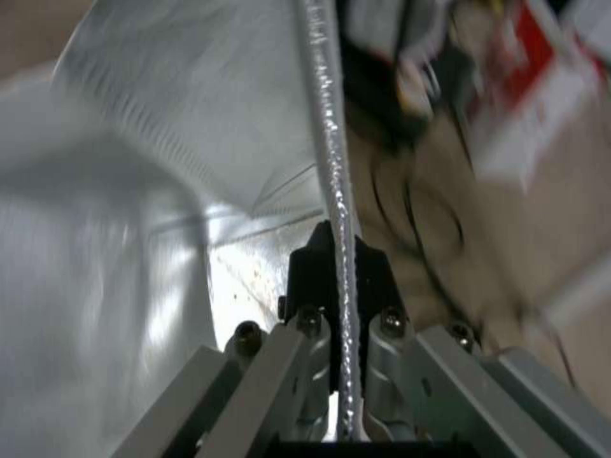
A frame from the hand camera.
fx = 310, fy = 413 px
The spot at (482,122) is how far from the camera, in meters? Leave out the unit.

0.902

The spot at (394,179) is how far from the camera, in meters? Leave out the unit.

0.792

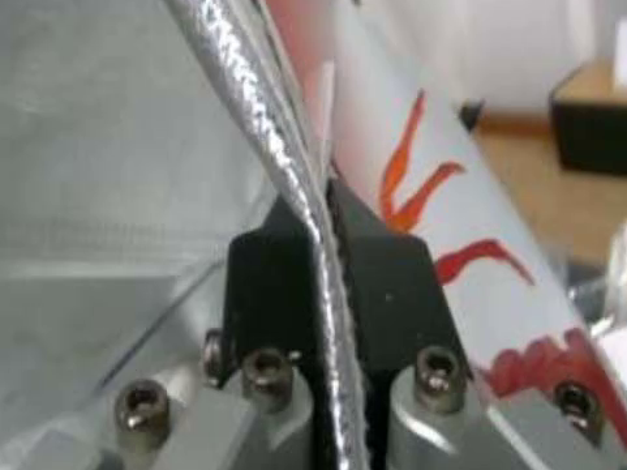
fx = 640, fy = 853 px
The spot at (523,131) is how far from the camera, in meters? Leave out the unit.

0.935

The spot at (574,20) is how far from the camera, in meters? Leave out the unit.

0.811

